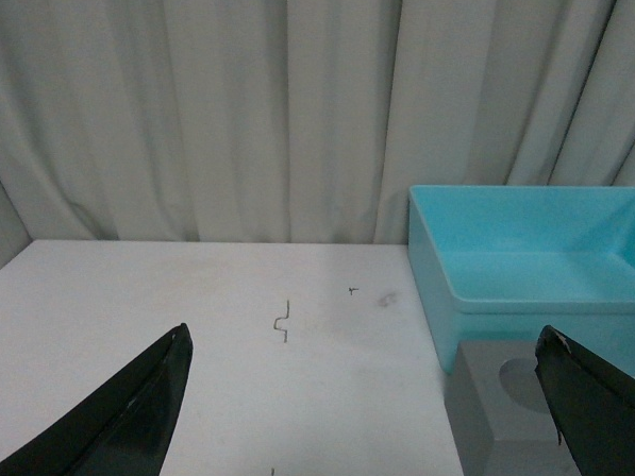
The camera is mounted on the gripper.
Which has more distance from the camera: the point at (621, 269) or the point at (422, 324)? point at (621, 269)
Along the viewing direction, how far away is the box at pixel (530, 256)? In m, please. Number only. 0.593
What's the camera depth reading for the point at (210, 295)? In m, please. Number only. 0.527
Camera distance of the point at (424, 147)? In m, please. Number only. 0.522
